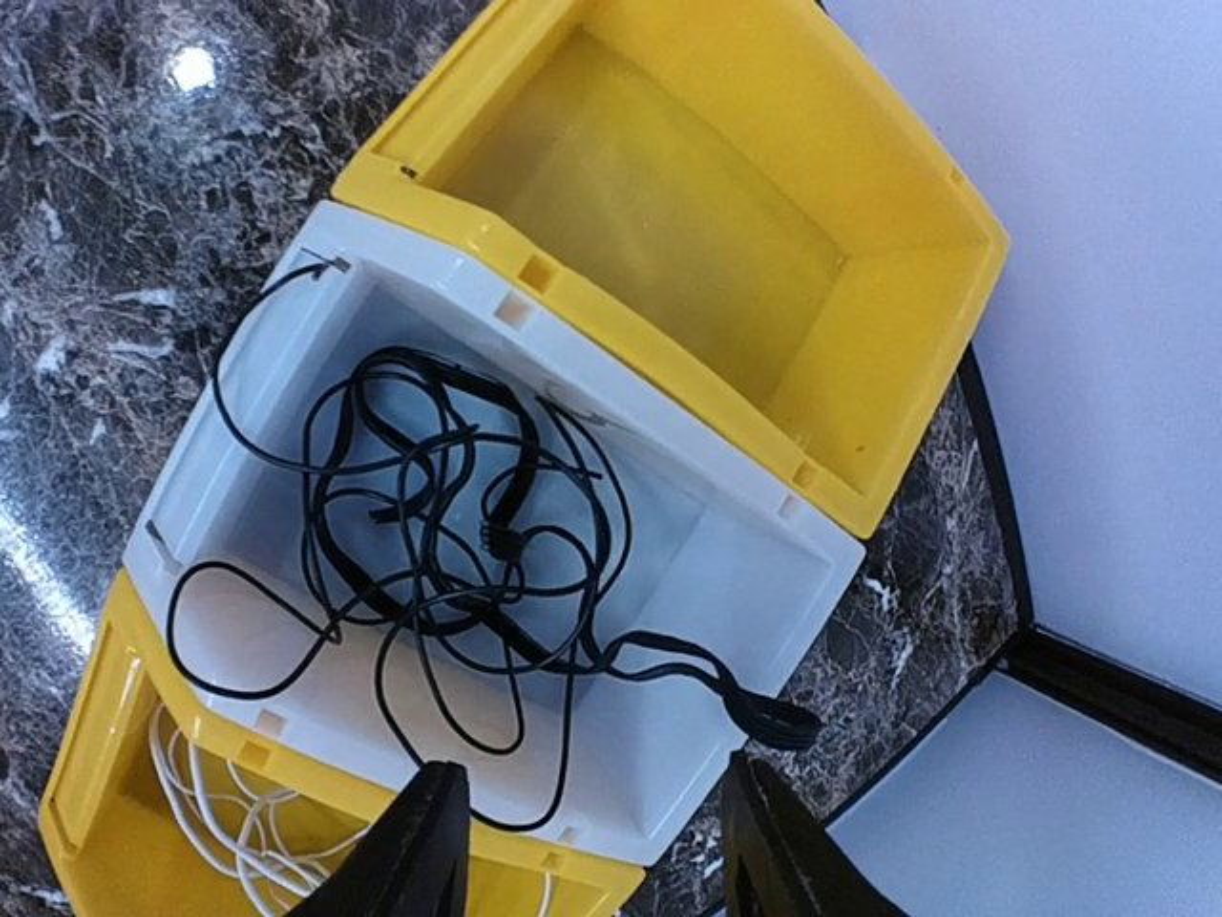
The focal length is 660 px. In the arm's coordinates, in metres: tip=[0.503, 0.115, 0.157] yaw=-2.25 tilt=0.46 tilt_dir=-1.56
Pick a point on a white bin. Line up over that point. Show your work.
White bin: pixel (739, 568)
Going straight down, the gripper lands at: (455, 555)
Offset right in the image ≈ 0.084 m
Offset up in the image ≈ -0.002 m
Image right, in the arm's axes = (cos(yaw), sin(yaw)) = (cos(-2.25), sin(-2.25)) = (-0.628, -0.778)
Image up, in the arm's axes = (-sin(yaw), cos(yaw)) = (0.778, -0.628)
Move = offset right × image right + offset up × image up = 0.084 × (-0.628, -0.778) + (-0.002) × (0.778, -0.628) = (-0.054, -0.064) m
Target = tip + move = (0.503, 0.115) + (-0.054, -0.064) = (0.449, 0.051) m
Distance to move = √((-0.054)² + (-0.064)²) = 0.084 m
Lined up before moving (within 0.02 m)? 0.084 ≥ 0.02, so no
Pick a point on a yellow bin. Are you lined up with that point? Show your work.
Yellow bin: pixel (701, 180)
Going straight down, the gripper lands at: (455, 555)
Offset right in the image ≈ 0.092 m
Offset up in the image ≈ 0.132 m
Image right, in the arm's axes = (cos(yaw), sin(yaw)) = (cos(-2.25), sin(-2.25)) = (-0.628, -0.778)
Image up, in the arm's axes = (-sin(yaw), cos(yaw)) = (0.778, -0.628)
Move = offset right × image right + offset up × image up = 0.092 × (-0.628, -0.778) + 0.132 × (0.778, -0.628) = (0.045, -0.154) m
Target = tip + move = (0.503, 0.115) + (0.045, -0.154) = (0.548, -0.039) m
Distance to move = √(0.045² + (-0.154)²) = 0.160 m
Lined up (within 0.02 m)? 0.160 ≥ 0.02, so no
